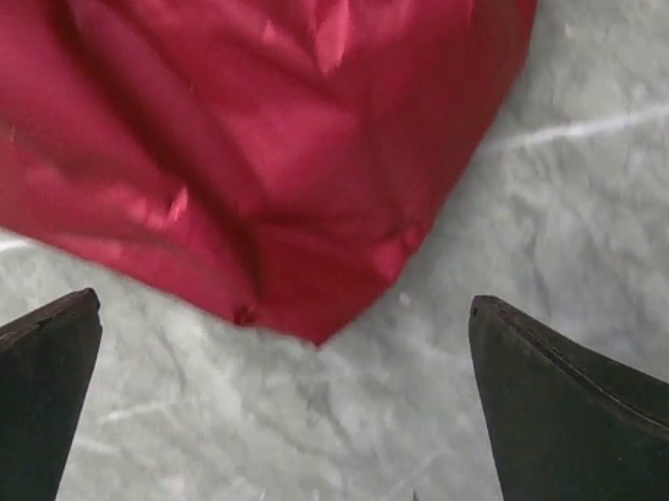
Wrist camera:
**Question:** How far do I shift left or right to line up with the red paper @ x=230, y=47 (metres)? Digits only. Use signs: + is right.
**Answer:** -0.013

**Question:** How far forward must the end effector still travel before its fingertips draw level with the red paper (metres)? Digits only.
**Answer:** 0.052

